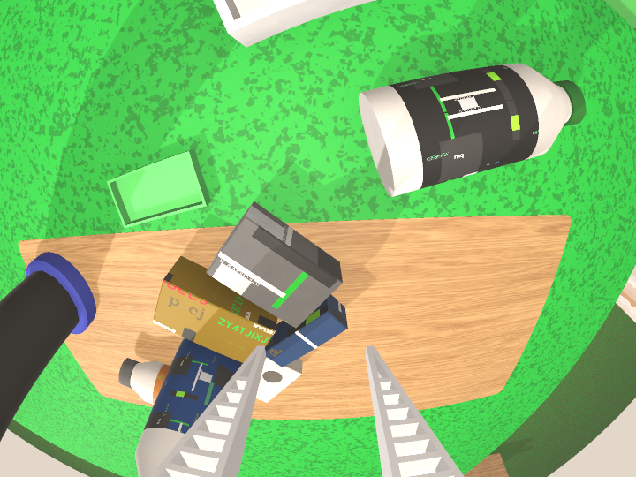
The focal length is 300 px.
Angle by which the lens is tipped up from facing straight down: 26°
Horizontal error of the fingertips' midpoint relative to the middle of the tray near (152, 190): 4.9 in
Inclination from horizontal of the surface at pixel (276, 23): 90°
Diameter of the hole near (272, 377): 0.7 in
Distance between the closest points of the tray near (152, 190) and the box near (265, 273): 0.9 in
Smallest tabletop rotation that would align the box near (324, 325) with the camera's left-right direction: 41°
